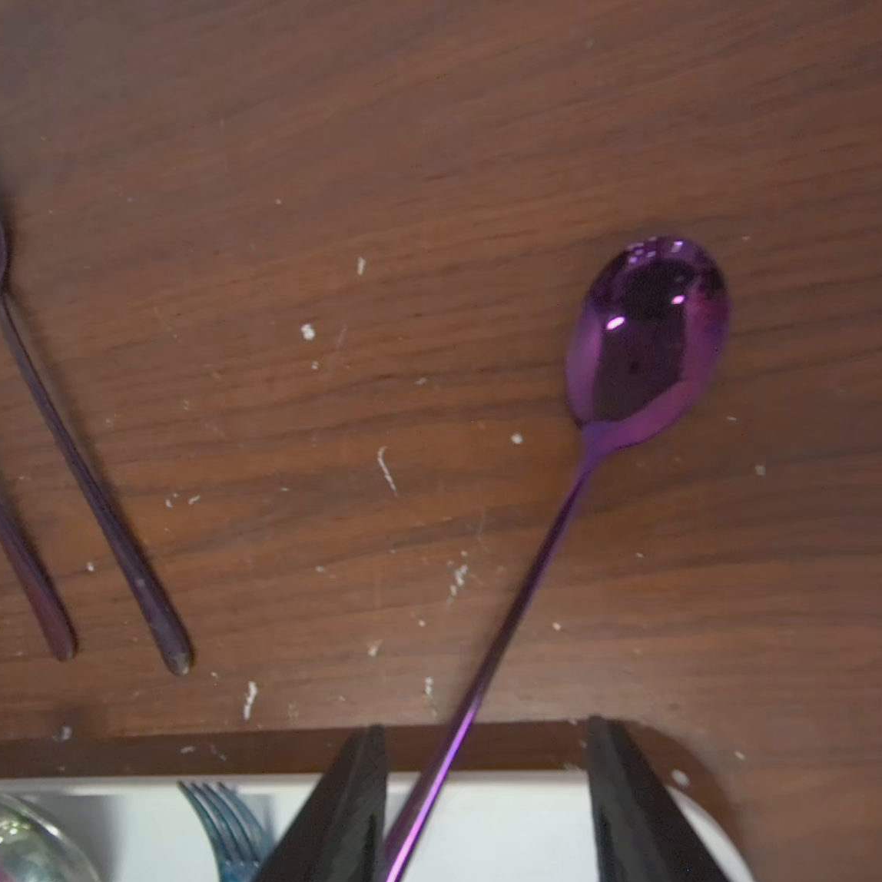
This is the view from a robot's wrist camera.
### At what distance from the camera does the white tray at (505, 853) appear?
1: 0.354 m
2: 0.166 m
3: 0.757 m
2

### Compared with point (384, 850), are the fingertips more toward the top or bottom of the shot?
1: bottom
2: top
2

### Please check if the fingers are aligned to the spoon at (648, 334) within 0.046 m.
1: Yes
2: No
2

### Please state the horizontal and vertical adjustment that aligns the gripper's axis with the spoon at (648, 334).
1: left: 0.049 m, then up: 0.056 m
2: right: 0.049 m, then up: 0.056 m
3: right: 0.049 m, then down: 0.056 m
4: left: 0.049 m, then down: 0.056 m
2

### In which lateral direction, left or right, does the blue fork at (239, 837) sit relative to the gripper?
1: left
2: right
1

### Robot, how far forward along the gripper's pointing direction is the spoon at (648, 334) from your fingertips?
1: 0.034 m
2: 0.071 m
2

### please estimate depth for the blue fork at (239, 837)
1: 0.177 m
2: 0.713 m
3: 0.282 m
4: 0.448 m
1

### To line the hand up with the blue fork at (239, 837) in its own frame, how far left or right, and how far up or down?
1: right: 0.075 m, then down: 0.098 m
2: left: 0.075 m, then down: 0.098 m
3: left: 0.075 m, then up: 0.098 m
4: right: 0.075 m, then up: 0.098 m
2

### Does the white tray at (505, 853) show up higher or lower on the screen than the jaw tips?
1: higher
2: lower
2

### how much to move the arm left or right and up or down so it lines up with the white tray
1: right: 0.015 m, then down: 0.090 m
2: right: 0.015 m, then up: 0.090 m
1

